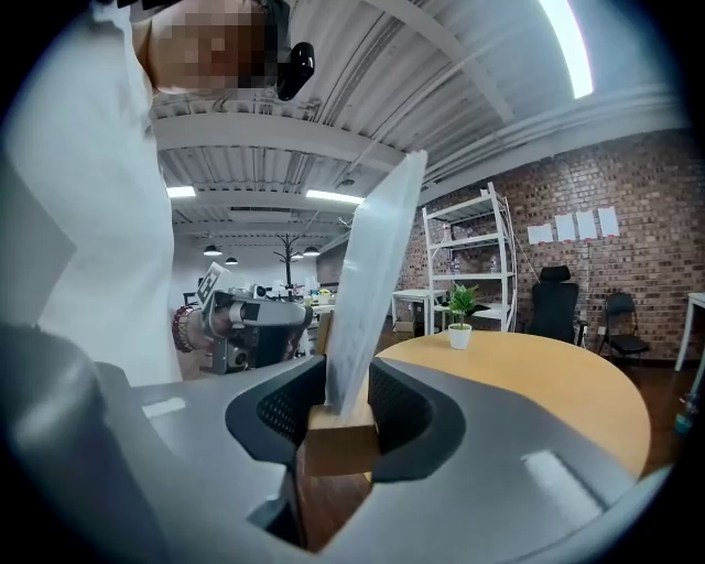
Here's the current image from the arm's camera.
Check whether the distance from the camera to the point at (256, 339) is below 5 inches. Nope
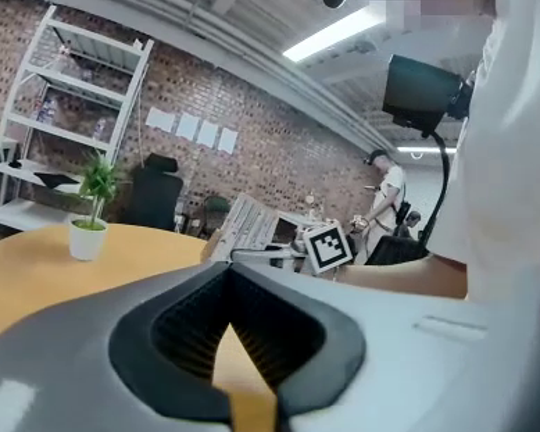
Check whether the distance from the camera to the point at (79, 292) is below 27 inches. Yep
